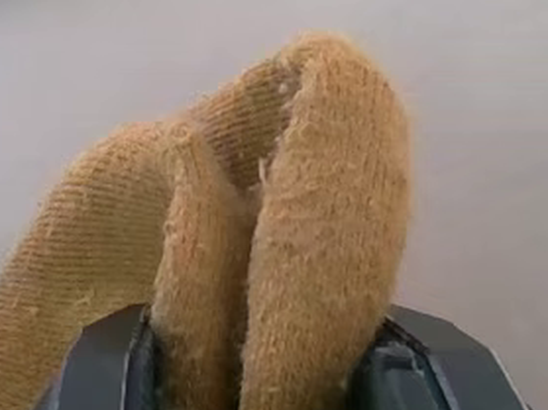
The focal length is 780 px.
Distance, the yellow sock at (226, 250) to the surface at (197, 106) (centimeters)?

2.8 cm

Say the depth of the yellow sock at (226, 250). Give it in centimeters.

8.5 cm

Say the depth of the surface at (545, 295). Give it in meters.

0.132 m

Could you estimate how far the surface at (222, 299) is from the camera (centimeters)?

8.2 cm

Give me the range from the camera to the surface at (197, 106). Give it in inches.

4.2 in

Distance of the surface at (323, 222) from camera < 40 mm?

No

